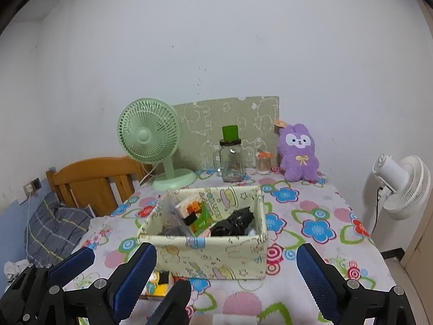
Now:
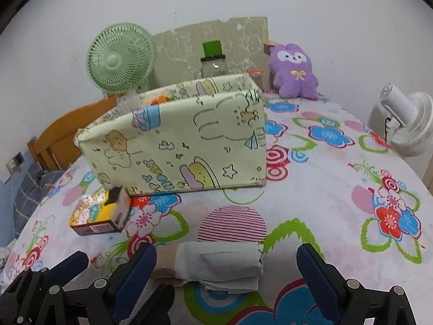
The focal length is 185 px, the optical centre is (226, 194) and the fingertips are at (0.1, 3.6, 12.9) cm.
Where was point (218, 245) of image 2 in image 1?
[235, 316]
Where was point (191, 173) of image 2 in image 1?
[219, 271]
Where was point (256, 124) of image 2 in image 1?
[261, 252]
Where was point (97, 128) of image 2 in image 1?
[158, 239]
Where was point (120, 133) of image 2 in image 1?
[175, 246]
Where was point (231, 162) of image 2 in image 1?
[245, 268]
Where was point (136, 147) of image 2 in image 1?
[185, 255]
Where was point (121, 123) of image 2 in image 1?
[178, 242]
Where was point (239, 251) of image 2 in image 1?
[246, 320]
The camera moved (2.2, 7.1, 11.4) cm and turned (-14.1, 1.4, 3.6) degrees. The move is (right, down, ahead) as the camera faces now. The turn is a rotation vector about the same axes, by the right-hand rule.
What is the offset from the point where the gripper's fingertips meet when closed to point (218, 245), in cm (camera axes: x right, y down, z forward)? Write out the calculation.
In image 1: (235, 316)
Lens distortion: too large to triangulate
Depth by eye ≈ 12.5 cm
Right of the camera ≈ -0.5 cm
Down from the camera ≈ 3.6 cm
From the fingertips = (right, down, depth) - fingertips = (-0.5, 3.6, 12.5) - (0.1, 3.6, 12.9) = (-0.6, 0.0, -0.4) cm
If I closed now, would that point be between the fingertips? yes
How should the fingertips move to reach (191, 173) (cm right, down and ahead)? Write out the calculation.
In image 1: (219, 271)
Lens distortion: too large to triangulate
Depth by eye ≈ 17.6 cm
Right of the camera = (x - centre x) · depth / focal length = (191 - 226) · 17.6 / 185 = -3.3 cm
Down from the camera = (y - centre y) · depth / focal length = (173 - 194) · 17.6 / 185 = -2.0 cm
From the fingertips = (right, down, depth) - fingertips = (-3.3, -2.0, 17.6) - (0.1, 3.6, 12.9) = (-3.4, -5.6, 4.7) cm
If I closed now, would that point be between the fingertips? no
